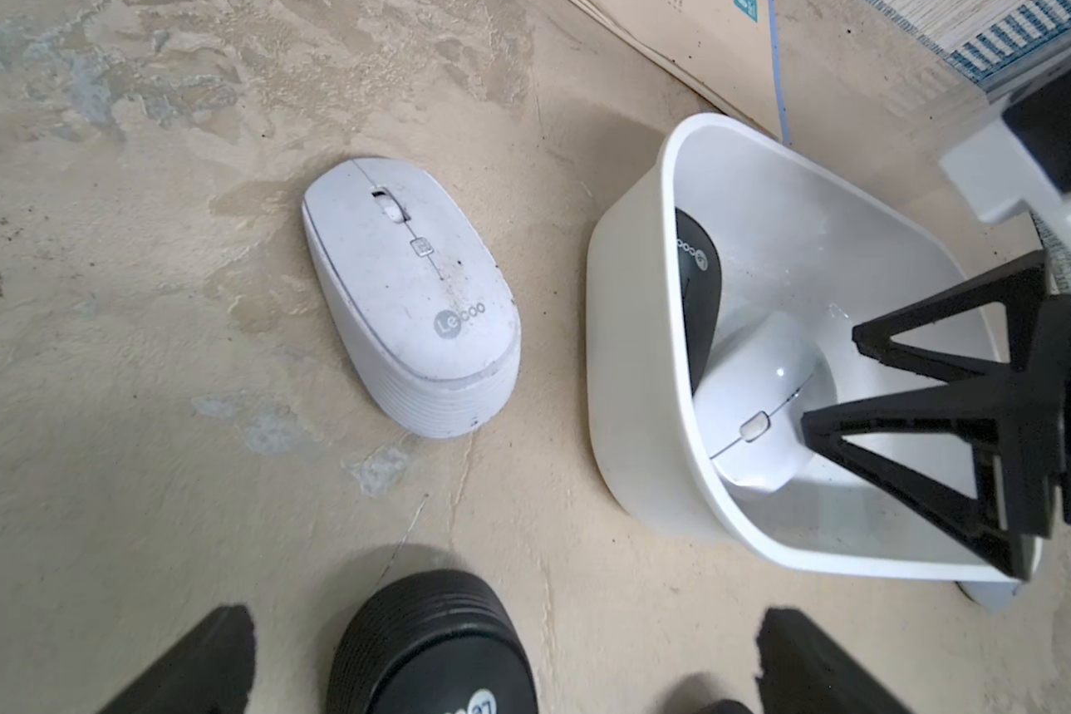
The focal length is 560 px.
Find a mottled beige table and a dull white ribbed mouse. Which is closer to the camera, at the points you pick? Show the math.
Mottled beige table: pixel (0, 268), depth ≈ 14.9 cm
Dull white ribbed mouse: pixel (411, 293), depth ≈ 17.7 cm
Comparison: 14.9 < 17.7
Answer: mottled beige table
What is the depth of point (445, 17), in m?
0.262
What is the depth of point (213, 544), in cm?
15.5
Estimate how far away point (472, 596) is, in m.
0.164
